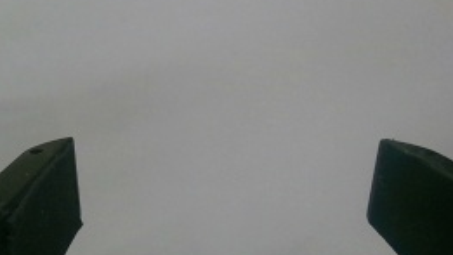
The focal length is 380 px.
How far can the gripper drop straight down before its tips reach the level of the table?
~11.3 cm

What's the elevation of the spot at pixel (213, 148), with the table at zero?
~0.0 cm

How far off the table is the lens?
~21.3 cm

